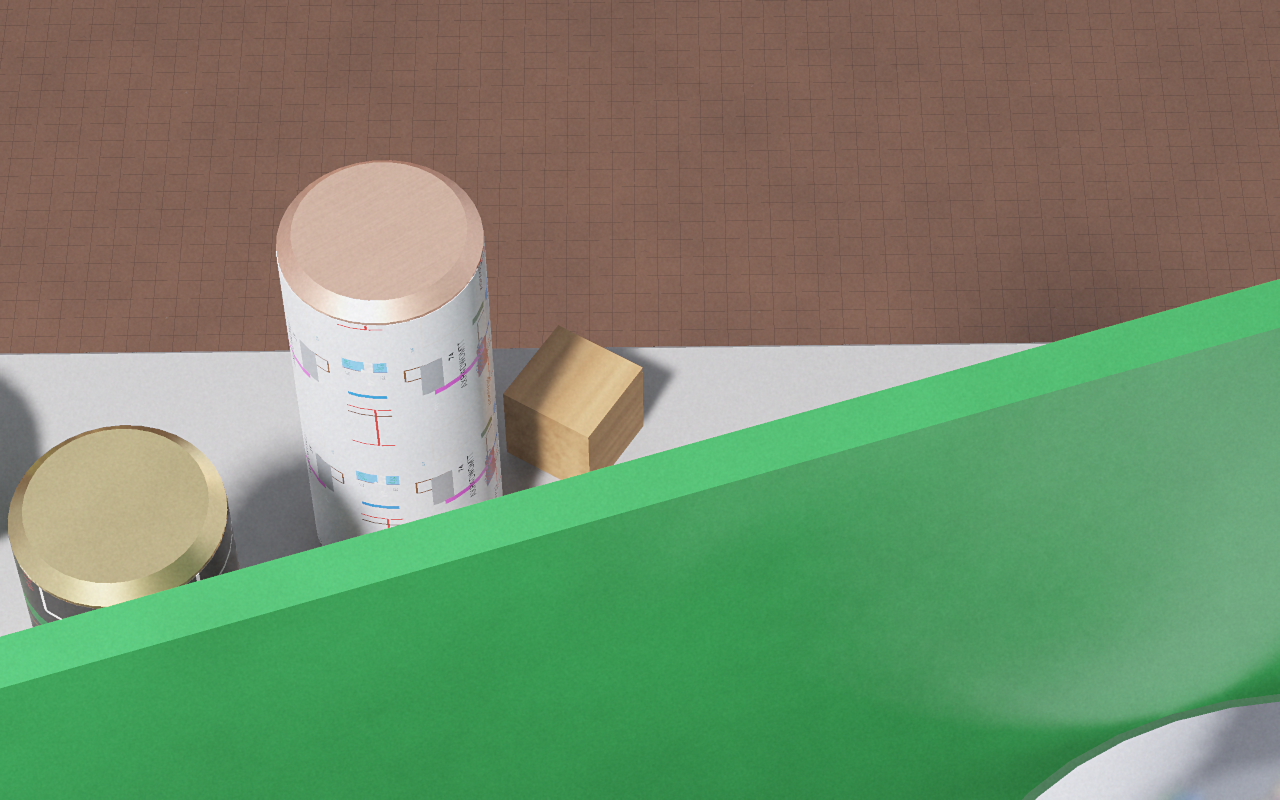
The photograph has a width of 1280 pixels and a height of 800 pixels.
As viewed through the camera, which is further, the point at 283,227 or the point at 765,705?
the point at 283,227

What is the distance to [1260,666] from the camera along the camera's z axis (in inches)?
36.48

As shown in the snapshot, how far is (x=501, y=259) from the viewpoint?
2160 mm

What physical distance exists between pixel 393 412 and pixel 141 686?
195 millimetres

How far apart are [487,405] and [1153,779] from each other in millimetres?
201

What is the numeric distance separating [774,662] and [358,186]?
18.1 centimetres

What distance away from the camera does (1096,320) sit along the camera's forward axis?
6.987 ft

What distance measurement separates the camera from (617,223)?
7.137ft

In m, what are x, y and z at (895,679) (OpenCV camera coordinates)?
(0.061, 0.066, 0.870)

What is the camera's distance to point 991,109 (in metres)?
2.224

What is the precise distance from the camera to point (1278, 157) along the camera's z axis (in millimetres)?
2200

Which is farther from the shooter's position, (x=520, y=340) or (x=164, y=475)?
(x=520, y=340)

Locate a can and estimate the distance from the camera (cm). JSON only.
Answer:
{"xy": [389, 346], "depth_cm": 92.6}

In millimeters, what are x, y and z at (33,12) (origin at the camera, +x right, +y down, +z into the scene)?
(-377, -241, 2278)

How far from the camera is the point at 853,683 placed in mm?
865

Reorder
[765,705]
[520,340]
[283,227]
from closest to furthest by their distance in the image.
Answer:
[765,705], [283,227], [520,340]

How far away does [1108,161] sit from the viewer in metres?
2.199

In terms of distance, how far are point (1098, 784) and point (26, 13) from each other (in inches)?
58.31
